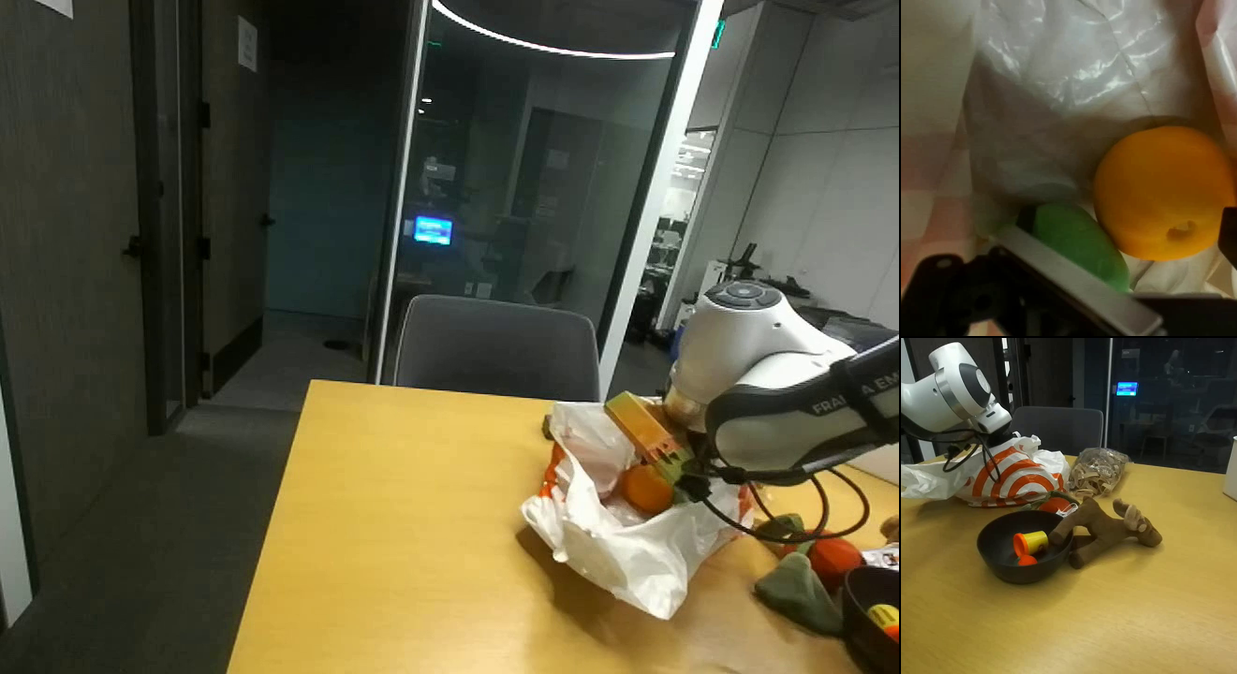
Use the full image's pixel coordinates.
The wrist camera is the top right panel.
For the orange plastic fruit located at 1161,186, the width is 7.2 cm.
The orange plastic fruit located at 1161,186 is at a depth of 16.5 cm.
